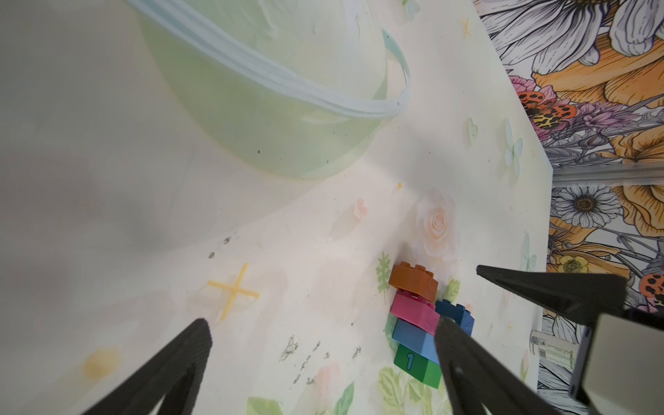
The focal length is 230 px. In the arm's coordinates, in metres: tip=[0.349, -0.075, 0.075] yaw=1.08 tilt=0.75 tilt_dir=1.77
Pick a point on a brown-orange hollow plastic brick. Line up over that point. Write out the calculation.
Brown-orange hollow plastic brick: at (411, 278)
Going straight down, the gripper lands at: (262, 282)
Error right in the picture ≈ 0.134 m
Error up in the picture ≈ -0.020 m
Picture right, in the arm's axes = (cos(yaw), sin(yaw)) = (cos(1.08), sin(1.08)) = (0.471, 0.882)
Picture up, in the arm's axes = (-sin(yaw), cos(yaw)) = (-0.882, 0.471)
Move = error right · picture right + error up · picture up = 0.134 · (0.471, 0.882) + (-0.020) · (-0.882, 0.471) = (0.081, 0.109) m
New position = tip + move = (0.349, -0.075) + (0.081, 0.109) = (0.430, 0.034) m
Length of the move = √(0.081² + 0.109²) = 0.136 m
Lined up before the move (within 0.02 m)? 0.136 ≥ 0.02, so no
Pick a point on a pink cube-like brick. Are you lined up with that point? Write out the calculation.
Pink cube-like brick: at (411, 310)
Going straight down, the gripper lands at: (262, 282)
Error right in the picture ≈ 0.137 m
Error up in the picture ≈ -0.049 m
Picture right, in the arm's axes = (cos(yaw), sin(yaw)) = (cos(1.08), sin(1.08)) = (0.471, 0.882)
Picture up, in the arm's axes = (-sin(yaw), cos(yaw)) = (-0.882, 0.471)
Move = error right · picture right + error up · picture up = 0.137 · (0.471, 0.882) + (-0.049) · (-0.882, 0.471) = (0.108, 0.098) m
New position = tip + move = (0.349, -0.075) + (0.108, 0.098) = (0.457, 0.023) m
Length of the move = √(0.108² + 0.098²) = 0.146 m
Lined up (within 0.02 m)? 0.146 ≥ 0.02, so no
